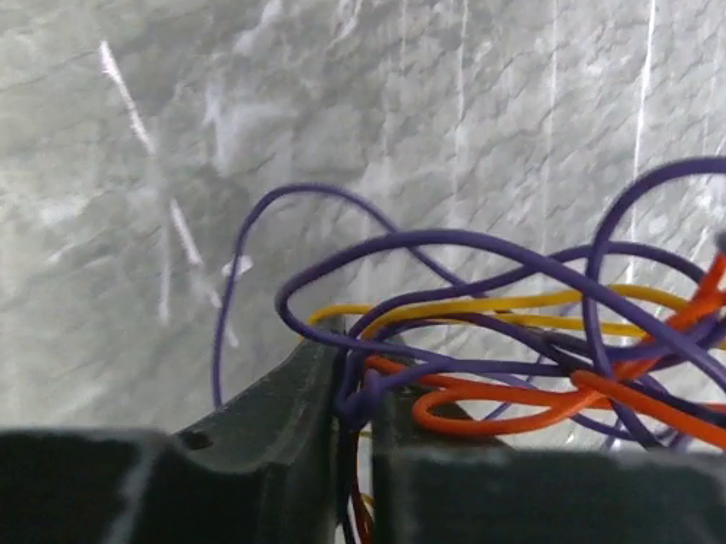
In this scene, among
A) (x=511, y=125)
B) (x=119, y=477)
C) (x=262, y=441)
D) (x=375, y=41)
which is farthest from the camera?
(x=511, y=125)

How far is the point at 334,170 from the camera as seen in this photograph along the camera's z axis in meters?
0.171

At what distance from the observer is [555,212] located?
0.668 ft

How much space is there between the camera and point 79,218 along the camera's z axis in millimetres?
148

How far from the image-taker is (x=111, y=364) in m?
0.157

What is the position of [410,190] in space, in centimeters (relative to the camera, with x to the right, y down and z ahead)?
(1.4, -2.4, 18.1)

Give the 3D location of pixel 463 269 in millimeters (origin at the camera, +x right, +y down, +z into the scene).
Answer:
(31, -1, 193)

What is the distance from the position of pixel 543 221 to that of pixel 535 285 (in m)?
0.021

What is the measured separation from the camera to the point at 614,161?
0.690 ft

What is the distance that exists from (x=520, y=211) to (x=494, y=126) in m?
0.028

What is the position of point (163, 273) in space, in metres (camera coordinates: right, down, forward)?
(-0.049, 0.000, 0.158)

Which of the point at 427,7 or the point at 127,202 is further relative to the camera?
the point at 427,7

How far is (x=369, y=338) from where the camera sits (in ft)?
0.410

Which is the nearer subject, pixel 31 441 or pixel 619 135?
pixel 31 441

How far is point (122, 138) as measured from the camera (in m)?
0.149

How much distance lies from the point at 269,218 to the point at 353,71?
0.046 metres

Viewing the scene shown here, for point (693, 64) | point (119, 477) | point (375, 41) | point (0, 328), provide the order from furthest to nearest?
point (693, 64)
point (375, 41)
point (0, 328)
point (119, 477)

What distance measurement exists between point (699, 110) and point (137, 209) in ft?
0.642

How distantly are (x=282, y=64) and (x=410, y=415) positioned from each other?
107 millimetres

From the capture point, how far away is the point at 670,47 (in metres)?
0.212

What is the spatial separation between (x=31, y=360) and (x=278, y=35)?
0.324ft

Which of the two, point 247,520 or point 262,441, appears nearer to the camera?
point 247,520

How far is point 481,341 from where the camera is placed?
0.200 metres
